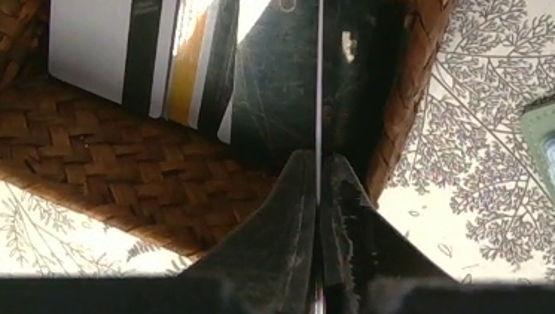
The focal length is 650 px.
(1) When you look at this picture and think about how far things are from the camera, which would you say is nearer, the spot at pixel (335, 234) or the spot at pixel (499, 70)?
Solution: The spot at pixel (335, 234).
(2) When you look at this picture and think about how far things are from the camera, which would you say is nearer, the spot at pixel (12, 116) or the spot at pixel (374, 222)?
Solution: The spot at pixel (374, 222).
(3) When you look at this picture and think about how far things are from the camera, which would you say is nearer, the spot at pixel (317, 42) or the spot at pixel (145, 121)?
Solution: The spot at pixel (317, 42).
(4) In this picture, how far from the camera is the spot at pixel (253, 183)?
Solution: 23.2 cm.
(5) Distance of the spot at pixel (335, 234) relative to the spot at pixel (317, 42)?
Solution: 12.0 cm.
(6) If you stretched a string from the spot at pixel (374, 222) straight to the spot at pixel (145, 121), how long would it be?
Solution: 16.8 cm.
